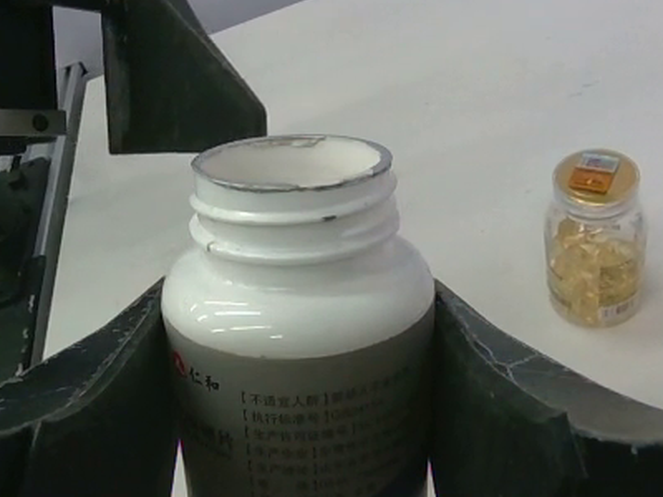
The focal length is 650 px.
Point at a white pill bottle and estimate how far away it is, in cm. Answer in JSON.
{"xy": [300, 302], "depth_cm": 9.9}
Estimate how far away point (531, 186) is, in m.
0.447
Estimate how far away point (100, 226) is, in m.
0.559
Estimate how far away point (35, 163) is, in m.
0.642
